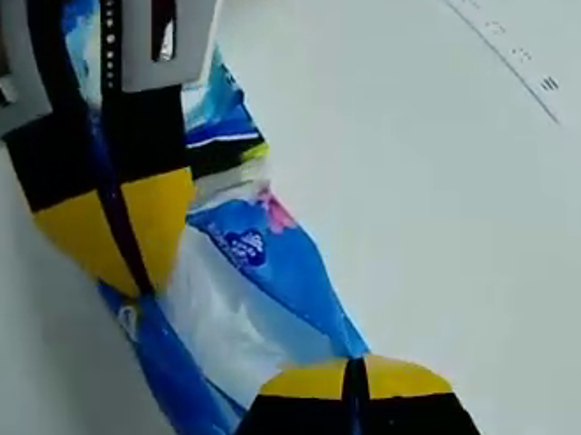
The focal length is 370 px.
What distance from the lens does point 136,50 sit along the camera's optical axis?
0.081 m

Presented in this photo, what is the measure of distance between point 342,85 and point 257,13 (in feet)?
0.355

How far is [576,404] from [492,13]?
38.8 centimetres

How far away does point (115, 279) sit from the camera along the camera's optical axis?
0.355 feet

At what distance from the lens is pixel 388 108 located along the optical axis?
251 mm

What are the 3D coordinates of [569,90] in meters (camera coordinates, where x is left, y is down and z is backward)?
(-0.277, -0.128, -0.281)

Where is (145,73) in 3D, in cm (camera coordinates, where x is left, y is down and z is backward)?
(3.8, -3.5, -8.4)

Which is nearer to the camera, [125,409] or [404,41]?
[125,409]

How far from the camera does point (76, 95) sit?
7.9cm

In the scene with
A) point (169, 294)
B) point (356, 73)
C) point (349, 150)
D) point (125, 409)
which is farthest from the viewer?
point (356, 73)

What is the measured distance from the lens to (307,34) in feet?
0.907

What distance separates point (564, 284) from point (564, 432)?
10.7 centimetres

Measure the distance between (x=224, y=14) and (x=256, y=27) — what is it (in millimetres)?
34

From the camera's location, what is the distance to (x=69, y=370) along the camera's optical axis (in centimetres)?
17.4

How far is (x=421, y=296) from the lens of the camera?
0.201 meters

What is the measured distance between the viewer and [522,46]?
29.9 cm

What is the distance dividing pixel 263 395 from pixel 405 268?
14.4 cm

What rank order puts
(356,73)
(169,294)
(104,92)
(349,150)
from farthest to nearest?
(356,73), (349,150), (169,294), (104,92)

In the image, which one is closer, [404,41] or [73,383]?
[73,383]

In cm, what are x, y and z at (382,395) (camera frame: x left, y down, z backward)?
(-2.0, 4.3, -7.9)

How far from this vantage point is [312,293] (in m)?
0.144

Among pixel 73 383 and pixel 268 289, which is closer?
pixel 268 289
